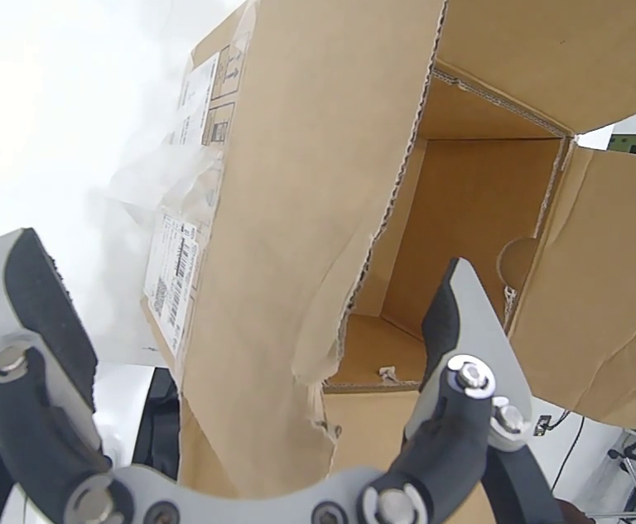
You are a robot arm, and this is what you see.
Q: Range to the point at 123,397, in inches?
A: ~14.4in
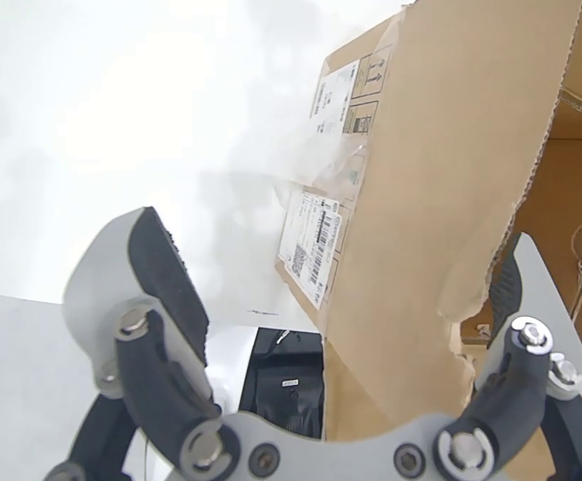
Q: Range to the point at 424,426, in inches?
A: ~2.5in
